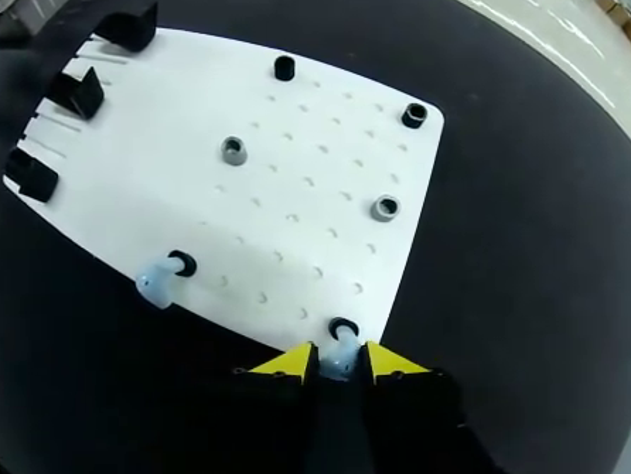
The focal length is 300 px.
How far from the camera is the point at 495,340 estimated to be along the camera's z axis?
0.145 metres

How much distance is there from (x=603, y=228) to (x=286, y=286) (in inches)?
10.52

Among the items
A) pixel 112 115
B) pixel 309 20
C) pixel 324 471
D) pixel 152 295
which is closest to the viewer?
pixel 152 295

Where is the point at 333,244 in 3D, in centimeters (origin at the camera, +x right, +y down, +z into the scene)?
(0.8, 0.3, 14.4)

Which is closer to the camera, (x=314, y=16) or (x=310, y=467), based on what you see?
(x=310, y=467)

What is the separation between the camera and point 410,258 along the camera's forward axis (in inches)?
5.92

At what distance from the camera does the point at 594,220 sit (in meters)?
0.171

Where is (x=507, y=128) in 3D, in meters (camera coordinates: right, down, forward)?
(0.138, -0.081, 0.176)

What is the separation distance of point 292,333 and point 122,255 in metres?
0.098

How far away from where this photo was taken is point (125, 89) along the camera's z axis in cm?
15.3

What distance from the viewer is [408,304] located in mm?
146

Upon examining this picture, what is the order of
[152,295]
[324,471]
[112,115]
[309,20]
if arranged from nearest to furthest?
[152,295], [324,471], [112,115], [309,20]

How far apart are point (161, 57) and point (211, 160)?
99 millimetres

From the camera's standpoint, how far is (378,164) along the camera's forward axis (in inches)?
6.06

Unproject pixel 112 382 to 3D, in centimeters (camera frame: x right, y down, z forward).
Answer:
(-11.6, 7.9, 12.4)

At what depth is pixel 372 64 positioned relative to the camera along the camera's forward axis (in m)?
0.175

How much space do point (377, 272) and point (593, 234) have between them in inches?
7.91

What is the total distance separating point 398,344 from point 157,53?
24.1cm

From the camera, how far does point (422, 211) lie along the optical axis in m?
0.156

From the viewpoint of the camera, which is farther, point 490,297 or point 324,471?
point 490,297

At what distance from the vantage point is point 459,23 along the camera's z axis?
0.650 feet

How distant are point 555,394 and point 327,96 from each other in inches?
10.05

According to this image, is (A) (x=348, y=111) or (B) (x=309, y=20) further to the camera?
(B) (x=309, y=20)
